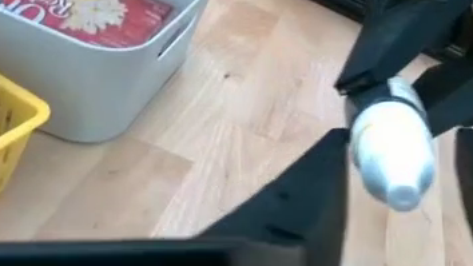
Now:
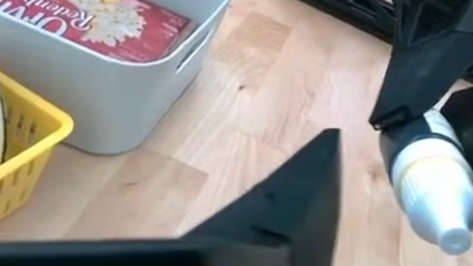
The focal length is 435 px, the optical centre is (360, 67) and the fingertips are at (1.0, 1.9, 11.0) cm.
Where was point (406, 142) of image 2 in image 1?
[366, 104]
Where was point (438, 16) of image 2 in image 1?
out of view
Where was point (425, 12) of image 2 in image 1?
out of view
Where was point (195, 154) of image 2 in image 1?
[179, 142]
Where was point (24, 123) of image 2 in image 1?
[0, 111]
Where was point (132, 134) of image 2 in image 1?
[114, 122]
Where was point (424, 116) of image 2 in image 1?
[387, 81]
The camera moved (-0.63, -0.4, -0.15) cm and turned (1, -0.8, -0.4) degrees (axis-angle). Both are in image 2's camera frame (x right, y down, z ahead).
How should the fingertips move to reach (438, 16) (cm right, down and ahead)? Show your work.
In image 1: out of view, so can't triangulate
Estimated depth ≈ 14.7 cm
Right of the camera = (x - centre x) * depth / focal length = (438 - 360) * 14.7 / 435 = 2.6 cm
Down from the camera = (y - centre y) * depth / focal length = (16 - 67) * 14.7 / 435 = -1.7 cm
From the fingertips = (right, down, depth) - fingertips = (2.6, -1.7, 14.7) - (1.0, 1.9, 11.0) = (1.6, -3.6, 3.7) cm
If I closed now, would that point be between the fingertips? no
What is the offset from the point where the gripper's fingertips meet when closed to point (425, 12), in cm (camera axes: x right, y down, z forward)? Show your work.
In image 1: out of view, so can't triangulate
Estimated depth ≈ 15.3 cm
Right of the camera = (x - centre x) * depth / focal length = (425 - 360) * 15.3 / 435 = 2.3 cm
Down from the camera = (y - centre y) * depth / focal length = (12 - 67) * 15.3 / 435 = -1.9 cm
From the fingertips = (right, down, depth) - fingertips = (2.3, -1.9, 15.3) - (1.0, 1.9, 11.0) = (1.3, -3.8, 4.3) cm
If I closed now, would that point be between the fingertips? no
